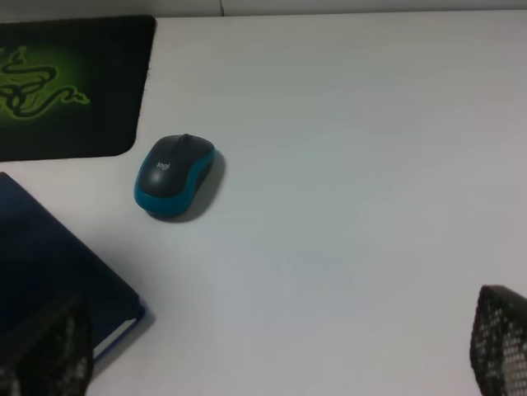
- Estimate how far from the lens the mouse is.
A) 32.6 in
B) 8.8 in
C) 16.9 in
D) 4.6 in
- C
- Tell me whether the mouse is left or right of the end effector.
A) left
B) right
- A
